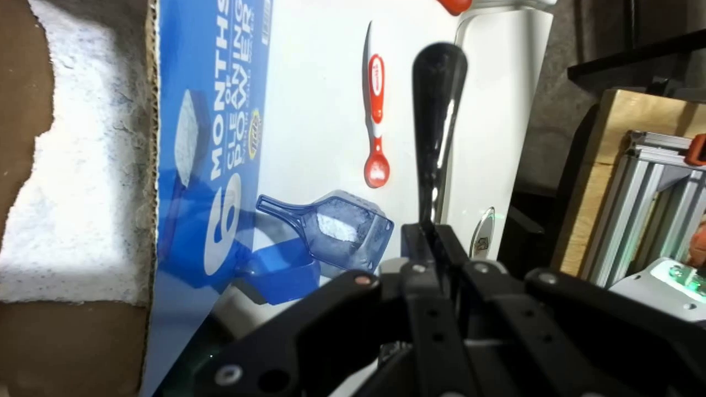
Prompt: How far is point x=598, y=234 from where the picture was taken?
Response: roughly 57.4 centimeters

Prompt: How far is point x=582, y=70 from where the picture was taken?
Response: roughly 130.2 centimeters

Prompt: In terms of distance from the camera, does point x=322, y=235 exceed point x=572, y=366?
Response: yep

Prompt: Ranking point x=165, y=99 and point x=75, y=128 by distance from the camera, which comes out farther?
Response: point x=75, y=128

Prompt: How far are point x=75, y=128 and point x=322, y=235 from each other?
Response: roughly 23.1 centimeters

